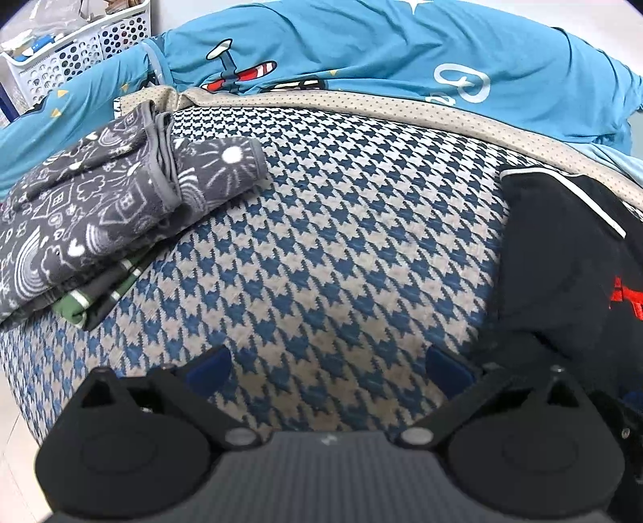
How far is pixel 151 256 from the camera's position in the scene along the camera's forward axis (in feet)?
0.756

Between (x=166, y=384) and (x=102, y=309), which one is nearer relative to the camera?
(x=166, y=384)

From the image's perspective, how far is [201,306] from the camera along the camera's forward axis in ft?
0.655

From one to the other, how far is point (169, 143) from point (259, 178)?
101 millimetres

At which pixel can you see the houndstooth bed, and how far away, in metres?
(322, 241), 0.227 metres

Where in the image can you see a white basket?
[80,52]

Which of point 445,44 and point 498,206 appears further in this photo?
point 445,44

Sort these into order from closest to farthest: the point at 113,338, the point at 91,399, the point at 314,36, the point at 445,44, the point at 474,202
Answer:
the point at 91,399
the point at 113,338
the point at 474,202
the point at 445,44
the point at 314,36

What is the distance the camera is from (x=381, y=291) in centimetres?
19.8

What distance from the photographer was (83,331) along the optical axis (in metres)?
0.185

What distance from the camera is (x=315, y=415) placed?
0.153 metres

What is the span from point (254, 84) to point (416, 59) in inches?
10.05

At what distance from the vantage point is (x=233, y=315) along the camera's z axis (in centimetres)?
19.4

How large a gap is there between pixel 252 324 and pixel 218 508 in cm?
15.5

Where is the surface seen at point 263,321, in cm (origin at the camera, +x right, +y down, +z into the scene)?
(-4.3, 2.8, 19.1)

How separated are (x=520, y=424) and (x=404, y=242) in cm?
17.5

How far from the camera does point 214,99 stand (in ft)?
1.390

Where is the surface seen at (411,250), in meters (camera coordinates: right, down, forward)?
(0.061, -0.020, 0.215)

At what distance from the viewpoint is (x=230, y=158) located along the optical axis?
211mm
